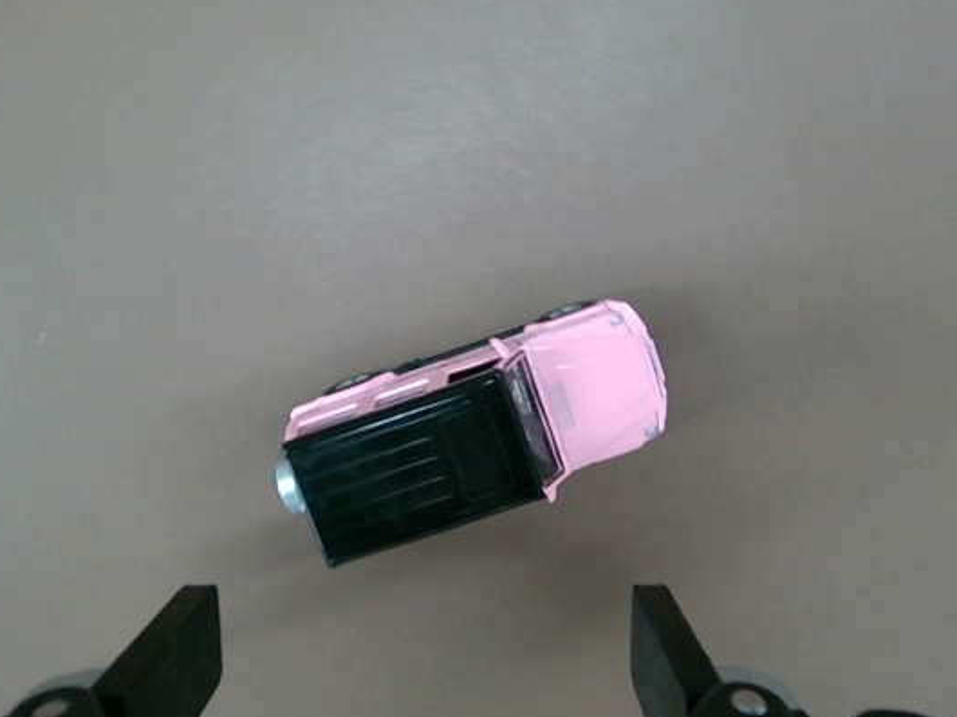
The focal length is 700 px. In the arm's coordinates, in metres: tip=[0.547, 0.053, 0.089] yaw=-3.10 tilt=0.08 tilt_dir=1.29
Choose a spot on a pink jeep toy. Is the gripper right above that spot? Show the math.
Pink jeep toy: at (416, 450)
Going straight down, the gripper lands at: (442, 508)
Gap right in the picture ≈ -0.007 m
Gap up in the picture ≈ 0.019 m
Picture right, in the arm's axes = (cos(yaw), sin(yaw)) = (cos(-3.10), sin(-3.10)) = (-0.999, -0.042)
Picture up, in the arm's axes = (-sin(yaw), cos(yaw)) = (0.042, -0.999)
Move = gap right * picture right + gap up * picture up = -0.007 * (-0.999, -0.042) + 0.019 * (0.042, -0.999) = (0.008, -0.019) m
New position = tip + move = (0.547, 0.053) + (0.008, -0.019) = (0.555, 0.034) m
Length of the move = sqrt(0.008^2 + (-0.019)^2) = 0.021 m
Lined up (within 0.02 m)? 0.021 >= 0.02, so no
